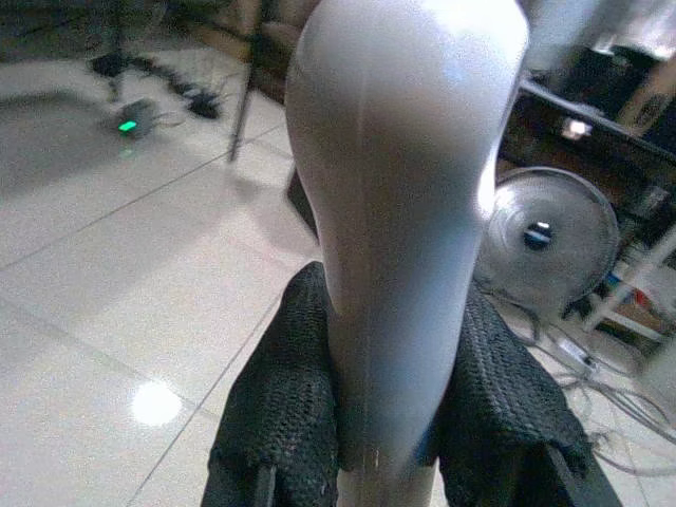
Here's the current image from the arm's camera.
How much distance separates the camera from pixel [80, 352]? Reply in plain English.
Around 0.821 m.
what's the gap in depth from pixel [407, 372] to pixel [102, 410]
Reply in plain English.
My estimate is 0.698 m.
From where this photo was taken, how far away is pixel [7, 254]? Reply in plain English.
It's 0.924 m away.
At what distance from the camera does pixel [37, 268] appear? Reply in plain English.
Maybe 0.922 m.
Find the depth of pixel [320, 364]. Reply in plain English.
I'd say 0.063 m.
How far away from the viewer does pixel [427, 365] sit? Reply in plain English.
I'd estimate 0.060 m.
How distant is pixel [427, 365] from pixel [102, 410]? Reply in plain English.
Roughly 0.861 m in a straight line.
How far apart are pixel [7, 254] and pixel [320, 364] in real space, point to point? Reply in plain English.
Around 1.122 m, point to point.
